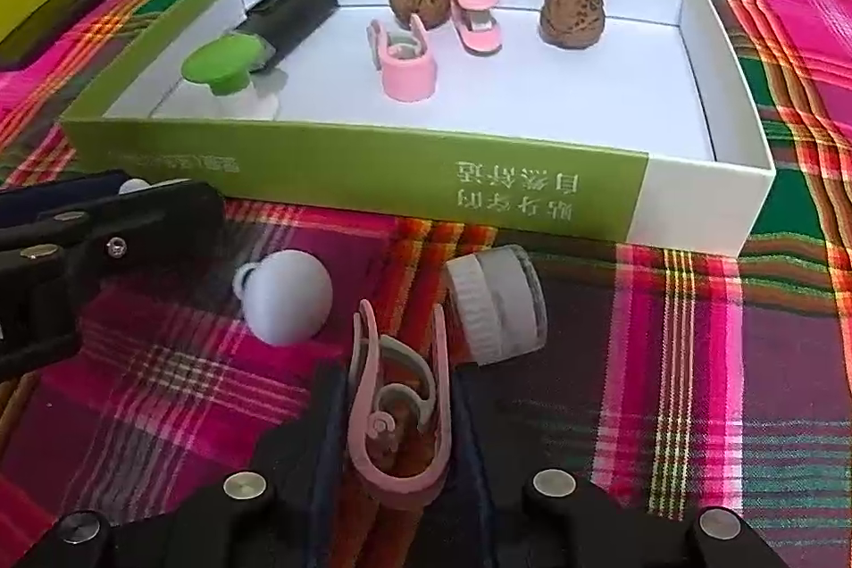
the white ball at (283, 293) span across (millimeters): 24
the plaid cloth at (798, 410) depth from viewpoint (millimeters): 110
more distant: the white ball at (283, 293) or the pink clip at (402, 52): pink clip
